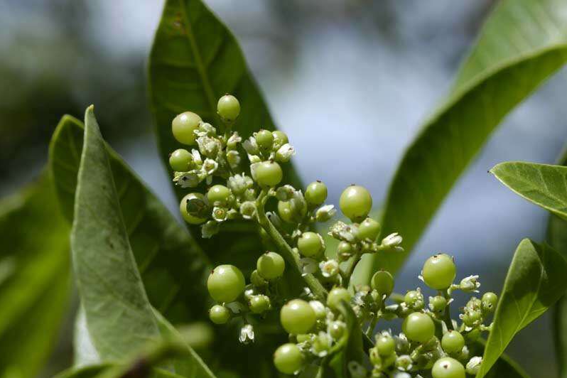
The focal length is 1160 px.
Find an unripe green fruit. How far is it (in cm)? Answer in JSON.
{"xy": [225, 283], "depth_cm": 21.2}
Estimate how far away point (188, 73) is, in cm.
26.9
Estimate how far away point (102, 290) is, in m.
0.211
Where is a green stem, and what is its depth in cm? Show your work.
Location: (288, 250)
Edges: (256, 202), (325, 301)
Size in the image = √((325 − 256)² + (301 − 202)²) = 121 px
Physical size ≈ 2.2 cm
Depth = focal length × physical size ÷ size in the image = 1160 × 2.2 ÷ 121 = 21.1 cm
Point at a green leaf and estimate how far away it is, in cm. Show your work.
Location: (114, 269)
Edges: (87, 111), (178, 371)
Size in the image = √((178 − 87)² + (371 − 111)²) = 275 px
Physical size ≈ 5.1 cm
Depth = focal length × physical size ÷ size in the image = 1160 × 5.1 ÷ 275 = 21.5 cm
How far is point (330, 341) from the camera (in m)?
0.197
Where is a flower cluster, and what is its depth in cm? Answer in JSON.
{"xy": [325, 280], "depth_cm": 20.9}
